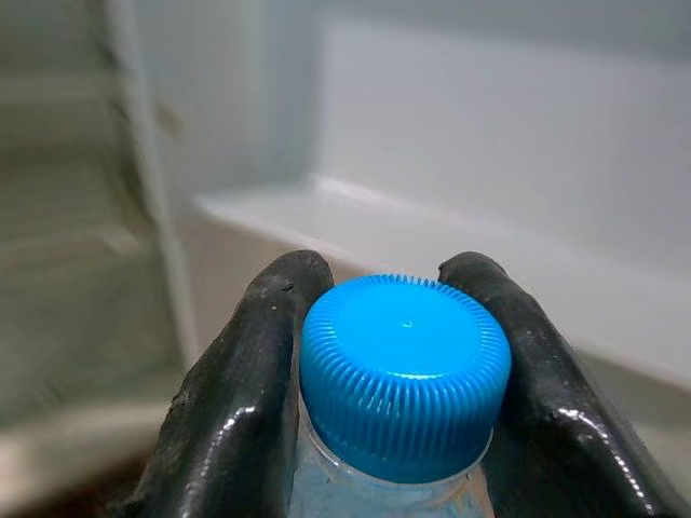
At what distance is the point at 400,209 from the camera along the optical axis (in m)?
0.268

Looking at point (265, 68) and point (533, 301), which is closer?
point (533, 301)

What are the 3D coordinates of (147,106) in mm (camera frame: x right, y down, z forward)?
(-99, -74, 218)

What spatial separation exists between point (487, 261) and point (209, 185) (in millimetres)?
203

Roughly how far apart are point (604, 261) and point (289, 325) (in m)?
0.208

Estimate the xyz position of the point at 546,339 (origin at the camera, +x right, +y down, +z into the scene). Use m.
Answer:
(0.031, 0.013, 0.066)

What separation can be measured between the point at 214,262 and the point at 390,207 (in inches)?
4.62

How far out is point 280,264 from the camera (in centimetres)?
8.7

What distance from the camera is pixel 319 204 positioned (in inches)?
10.93

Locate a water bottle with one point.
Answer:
[404,373]

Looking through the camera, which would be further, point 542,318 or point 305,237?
point 305,237

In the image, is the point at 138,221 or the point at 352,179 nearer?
the point at 352,179

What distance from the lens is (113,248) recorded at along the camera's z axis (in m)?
0.468

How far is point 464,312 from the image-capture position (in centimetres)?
7.1

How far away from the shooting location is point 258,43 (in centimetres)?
24.3

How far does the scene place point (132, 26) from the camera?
19.7cm

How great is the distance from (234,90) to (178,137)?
0.042 m

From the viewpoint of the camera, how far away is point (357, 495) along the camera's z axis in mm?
66
